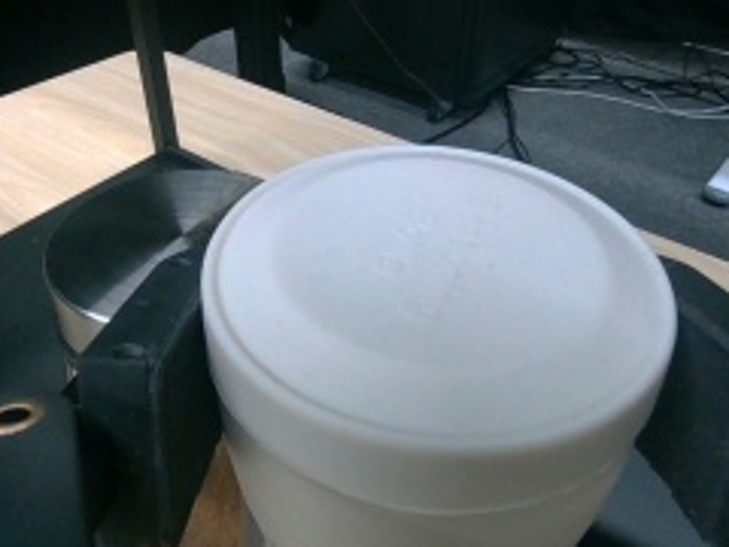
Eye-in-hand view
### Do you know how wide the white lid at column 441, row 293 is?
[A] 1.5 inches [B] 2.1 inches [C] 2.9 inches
B

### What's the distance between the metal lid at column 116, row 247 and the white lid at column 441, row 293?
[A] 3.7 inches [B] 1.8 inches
A

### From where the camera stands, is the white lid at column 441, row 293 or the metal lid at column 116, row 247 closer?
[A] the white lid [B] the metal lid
A

